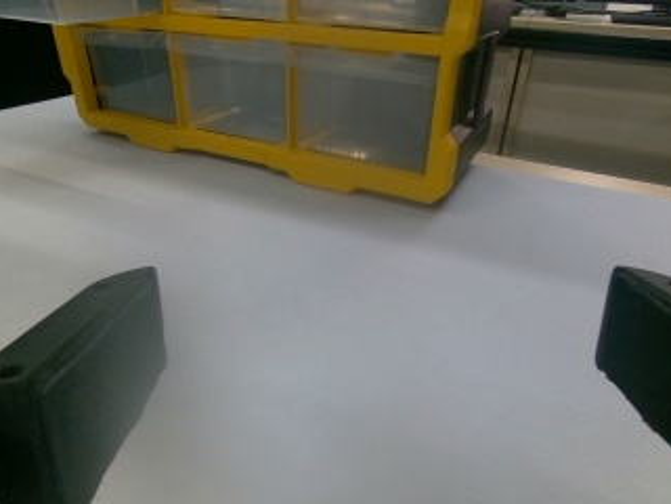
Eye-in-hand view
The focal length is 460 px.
Is the organiser at column 315, row 106 nearer to the camera than the point at column 596, row 337, or the other way round?

point at column 596, row 337

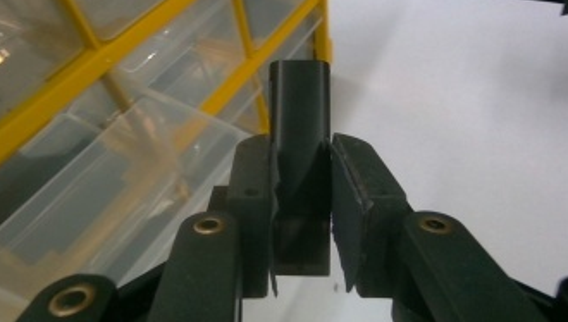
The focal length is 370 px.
Is the small black block at column 298, row 109 nearer to the camera than the point at column 482, row 173, or the other way round?

small black block at column 298, row 109

